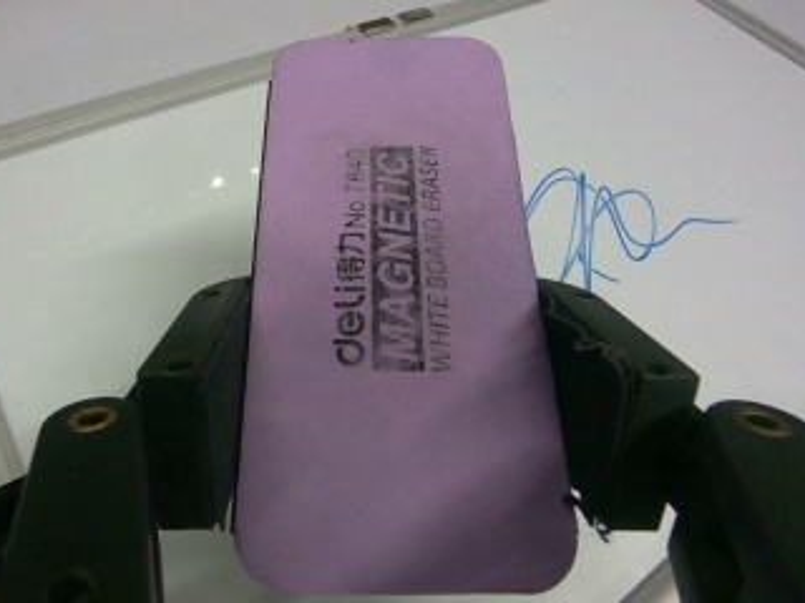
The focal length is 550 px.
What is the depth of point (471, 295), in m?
0.092
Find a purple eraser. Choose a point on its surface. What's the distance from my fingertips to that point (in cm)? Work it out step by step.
Where the fingertips would meet: pixel (386, 338), depth ≈ 11.4 cm
Purple eraser: pixel (403, 483), depth ≈ 8.1 cm
Forward = object depth − fingertip depth = 8.1 − 11.4 = -3.3 cm
Right of the fingertips ≈ 0.0 cm
Down from the fingertips ≈ 2.0 cm
Total distance = √(forward² + right² + down²) = √((-3.3)² + 0.0² + 2.0²) = 3.9 cm
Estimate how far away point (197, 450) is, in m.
0.072
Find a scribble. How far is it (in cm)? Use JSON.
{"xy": [597, 202], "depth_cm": 23.0}
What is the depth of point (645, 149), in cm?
25.3
